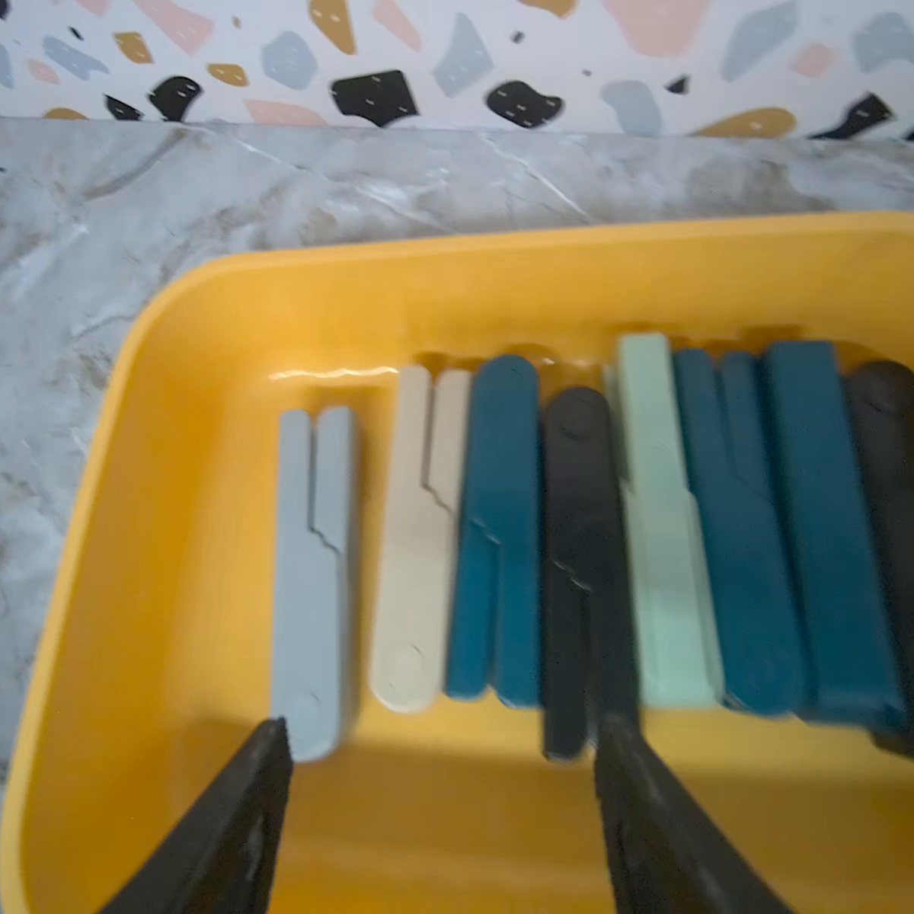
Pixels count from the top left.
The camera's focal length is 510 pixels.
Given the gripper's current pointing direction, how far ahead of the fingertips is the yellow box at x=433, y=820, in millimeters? 61
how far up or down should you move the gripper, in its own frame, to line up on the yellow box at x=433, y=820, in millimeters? down by 129
